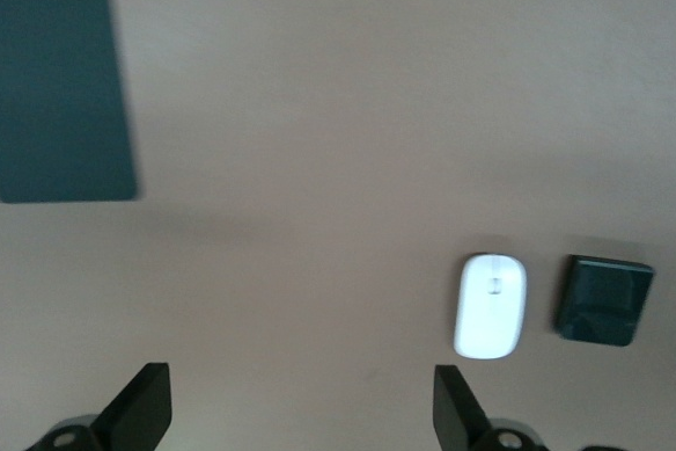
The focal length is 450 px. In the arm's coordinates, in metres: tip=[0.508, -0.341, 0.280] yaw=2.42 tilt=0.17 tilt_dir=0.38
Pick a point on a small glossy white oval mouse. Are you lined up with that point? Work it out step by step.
Small glossy white oval mouse: at (494, 278)
Spot straight below the gripper: (341, 214)
Error right in the image ≈ 0.145 m
Error up in the image ≈ -0.057 m
Image right, in the arm's axes = (cos(yaw), sin(yaw)) = (cos(2.42), sin(2.42)) = (-0.751, 0.661)
Image up, in the arm's axes = (-sin(yaw), cos(yaw)) = (-0.661, -0.751)
Move = error right × image right + error up × image up = 0.145 × (-0.751, 0.661) + (-0.057) × (-0.661, -0.751) = (-0.071, 0.139) m
Target = tip + move = (0.508, -0.341) + (-0.071, 0.139) = (0.437, -0.202) m
Length of the move = √((-0.071)² + 0.139²) = 0.156 m
Lined up (within 0.02 m)? 0.156 ≥ 0.02, so no
